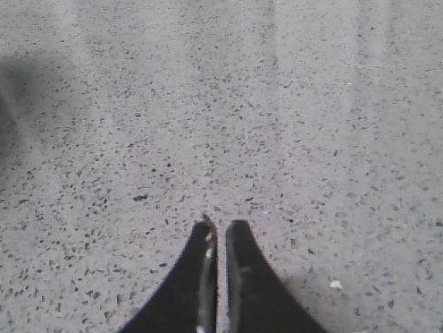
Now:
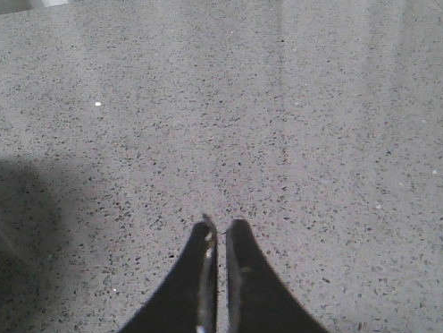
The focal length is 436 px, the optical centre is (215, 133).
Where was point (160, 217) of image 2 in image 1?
[130, 90]
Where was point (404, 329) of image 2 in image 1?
[386, 153]
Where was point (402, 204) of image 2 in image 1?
[387, 63]
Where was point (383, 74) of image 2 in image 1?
out of view
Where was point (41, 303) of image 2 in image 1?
out of view
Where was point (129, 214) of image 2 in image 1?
[97, 89]
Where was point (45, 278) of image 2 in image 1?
[3, 140]
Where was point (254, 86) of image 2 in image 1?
out of view
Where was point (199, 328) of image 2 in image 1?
on the gripper
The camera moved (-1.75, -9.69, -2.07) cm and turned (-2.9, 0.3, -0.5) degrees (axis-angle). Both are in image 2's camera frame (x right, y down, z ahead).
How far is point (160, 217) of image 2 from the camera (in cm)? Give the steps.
In image 1: (130, 90)
Lens distortion: small
With the camera's turn undone = (130, 90) rotated by (2.9, -0.3, 0.5) degrees = (128, 67)
Disparity in y = 67 - 217 = -150 px
Pixels from centre = 67 - 133 = -66 px
Depth = (focal length × move down - pixels from centre × move ahead) / disparity = (436 × (-9.69) - (-66) × (-2.07)) / (-150) = (-4224.84 - 136.62) / (-150) = -4361.46 / (-150) = 29.1 cm
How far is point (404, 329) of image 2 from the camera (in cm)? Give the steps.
In image 1: (386, 153)
Lens distortion: small
With the camera's turn undone = (386, 153) rotated by (2.9, -0.3, 0.5) degrees = (383, 132)
Disparity in y = 132 - 329 = -197 px
Pixels from centre = 132 - 133 = -1 px
Depth = (focal length × move down - pixels from centre × move ahead) / disparity = (436 × (-9.69) - (-1) × (-2.07)) / (-197) = (-4224.84 - 2.07) / (-197) = -4226.91 / (-197) = 21.5 cm
